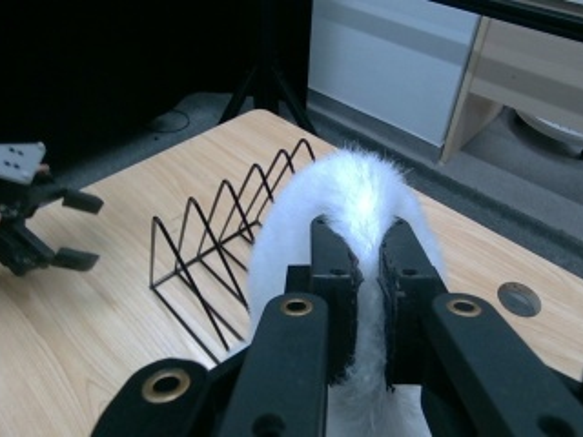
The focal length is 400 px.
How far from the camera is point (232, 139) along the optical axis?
26.86 inches

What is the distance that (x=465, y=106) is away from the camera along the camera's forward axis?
1441mm

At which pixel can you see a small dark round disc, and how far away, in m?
[518,297], 0.443 m

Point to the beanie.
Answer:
(359,195)

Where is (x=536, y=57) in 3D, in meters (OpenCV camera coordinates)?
(0.756, -0.498, 1.160)

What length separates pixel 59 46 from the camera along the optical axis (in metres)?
1.39

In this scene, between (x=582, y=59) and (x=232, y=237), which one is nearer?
(x=232, y=237)

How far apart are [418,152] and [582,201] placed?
0.65m

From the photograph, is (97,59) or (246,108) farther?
(246,108)

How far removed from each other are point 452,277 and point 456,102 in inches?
45.61

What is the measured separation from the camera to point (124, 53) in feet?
5.13

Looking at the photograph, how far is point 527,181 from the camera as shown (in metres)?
1.50

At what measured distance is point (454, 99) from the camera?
1419mm

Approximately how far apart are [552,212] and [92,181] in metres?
1.74

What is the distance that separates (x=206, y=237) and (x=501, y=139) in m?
1.64

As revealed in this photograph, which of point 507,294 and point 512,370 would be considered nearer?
point 512,370

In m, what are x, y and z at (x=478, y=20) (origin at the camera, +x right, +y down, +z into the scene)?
(0.596, -0.632, 1.214)

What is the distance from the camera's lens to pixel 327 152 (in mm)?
653

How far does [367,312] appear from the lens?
9.3cm
